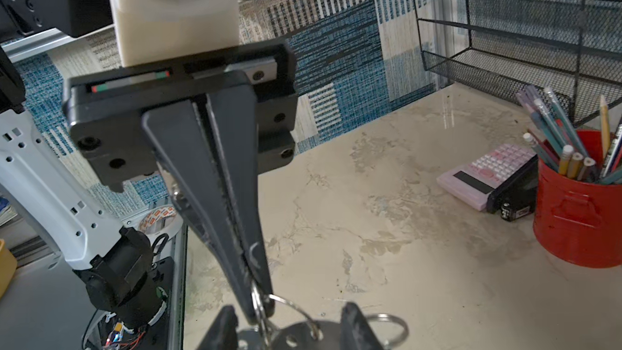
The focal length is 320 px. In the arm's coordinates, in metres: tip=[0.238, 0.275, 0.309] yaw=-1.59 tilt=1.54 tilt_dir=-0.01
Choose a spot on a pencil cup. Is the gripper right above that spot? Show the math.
Pencil cup: pixel (590, 212)
Where the gripper would land: (299, 346)
Gap right in the picture ≈ 0.260 m
Gap up in the picture ≈ 0.189 m
Picture right, in the arm's axes = (cos(yaw), sin(yaw)) = (cos(-1.59), sin(-1.59)) = (-0.019, -1.000)
Picture up, in the arm's axes = (-sin(yaw), cos(yaw)) = (1.000, -0.019)
Move = gap right × picture right + gap up × picture up = 0.260 × (-0.019, -1.000) + 0.189 × (1.000, -0.019) = (0.184, -0.264) m
New position = tip + move = (0.238, 0.275) + (0.184, -0.264) = (0.422, 0.011) m
Distance to move = √(0.184² + (-0.264)²) = 0.322 m
Lined up (within 0.02 m)? 0.322 ≥ 0.02, so no
